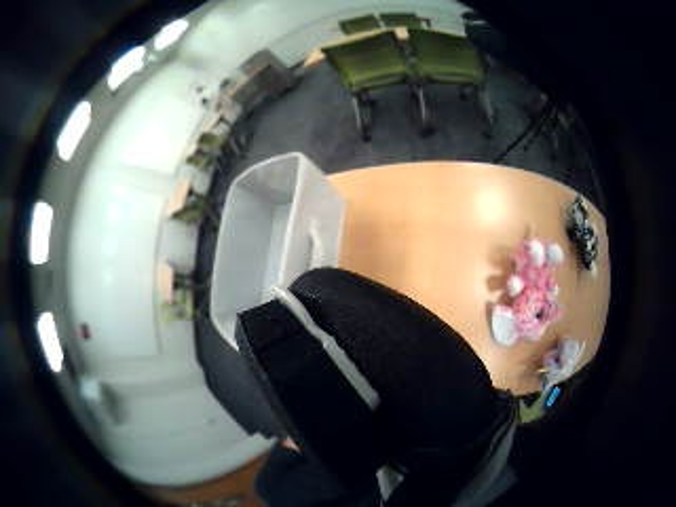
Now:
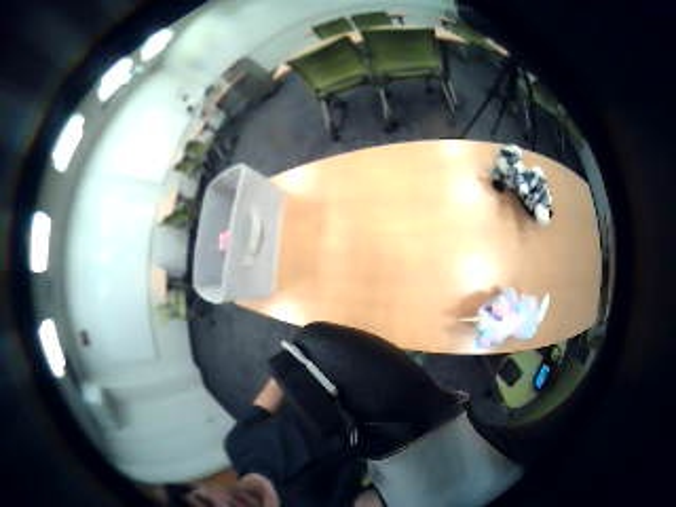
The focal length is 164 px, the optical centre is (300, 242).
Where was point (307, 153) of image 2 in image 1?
[333, 153]
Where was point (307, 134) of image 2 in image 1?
[332, 133]
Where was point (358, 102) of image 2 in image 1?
[389, 102]
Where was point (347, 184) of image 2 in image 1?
[432, 206]
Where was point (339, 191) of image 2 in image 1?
[422, 213]
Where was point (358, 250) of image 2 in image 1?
[443, 293]
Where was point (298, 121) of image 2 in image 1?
[323, 117]
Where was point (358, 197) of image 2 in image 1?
[445, 225]
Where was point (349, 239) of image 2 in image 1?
[434, 279]
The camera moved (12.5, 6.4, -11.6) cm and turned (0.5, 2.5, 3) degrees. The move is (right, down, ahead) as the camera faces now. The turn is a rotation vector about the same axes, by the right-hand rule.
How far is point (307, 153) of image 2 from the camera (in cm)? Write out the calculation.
Same point in image 1: (333, 153)
Lens distortion: too large to triangulate
Depth: about 138.7 cm
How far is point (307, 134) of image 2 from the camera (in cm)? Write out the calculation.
Same point in image 1: (332, 133)
Lens distortion: too large to triangulate
Depth: about 143.0 cm
